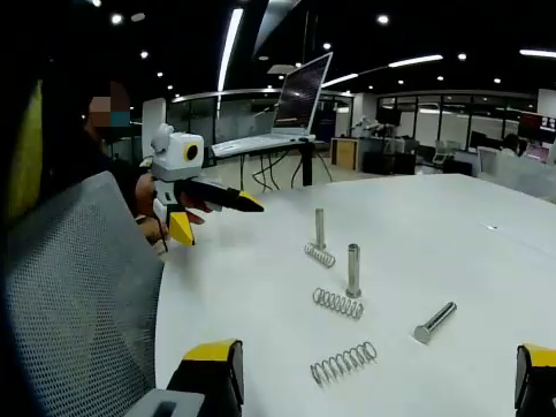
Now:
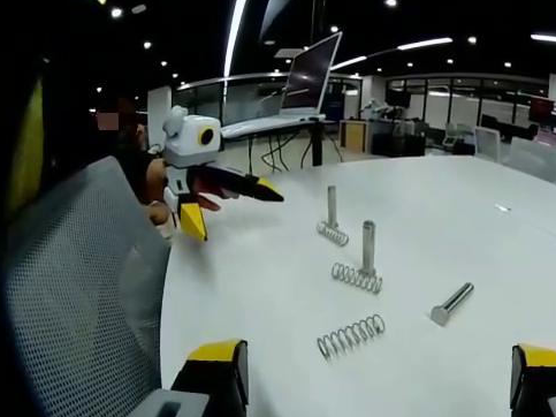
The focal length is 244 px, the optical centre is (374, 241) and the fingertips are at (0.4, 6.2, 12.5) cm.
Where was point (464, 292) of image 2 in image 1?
[447, 311]
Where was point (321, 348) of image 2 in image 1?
[314, 374]
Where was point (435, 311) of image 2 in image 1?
[418, 330]
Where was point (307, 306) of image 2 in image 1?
[294, 328]
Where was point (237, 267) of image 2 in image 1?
[226, 286]
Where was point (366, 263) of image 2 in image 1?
[352, 284]
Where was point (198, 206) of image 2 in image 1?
[186, 216]
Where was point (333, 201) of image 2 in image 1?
[321, 222]
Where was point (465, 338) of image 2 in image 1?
[451, 356]
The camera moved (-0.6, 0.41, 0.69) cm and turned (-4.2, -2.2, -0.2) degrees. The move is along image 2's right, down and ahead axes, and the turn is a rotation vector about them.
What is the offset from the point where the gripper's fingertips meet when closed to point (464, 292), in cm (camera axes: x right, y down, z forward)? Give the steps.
Same point in image 1: (447, 311)
Lens distortion: small
With the camera's turn undone = (447, 311) rotated by (4.2, 2.2, 0.2) degrees = (456, 293)
Shift in x = 456 − 464 = -8 px, too small to triangulate
Depth by eye ≈ 21.9 cm
Right of the camera ≈ 8.6 cm
Down from the camera ≈ 4.9 cm
From the fingertips = (right, down, depth) − fingertips = (8.6, 4.9, 21.9) − (0.4, 6.2, 12.5) = (8.2, -1.3, 9.4) cm
Would closing now pinch that exact spot? no
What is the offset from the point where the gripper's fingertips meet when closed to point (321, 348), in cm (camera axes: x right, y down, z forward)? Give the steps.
Same point in image 1: (314, 374)
Lens distortion: too large to triangulate
Depth by eye ≈ 16.9 cm
Right of the camera ≈ -4.0 cm
Down from the camera ≈ 8.1 cm
From the fingertips = (right, down, depth) − fingertips = (-4.0, 8.1, 16.9) − (0.4, 6.2, 12.5) = (-4.4, 1.9, 4.4) cm
Would closing now pinch that exact spot? no
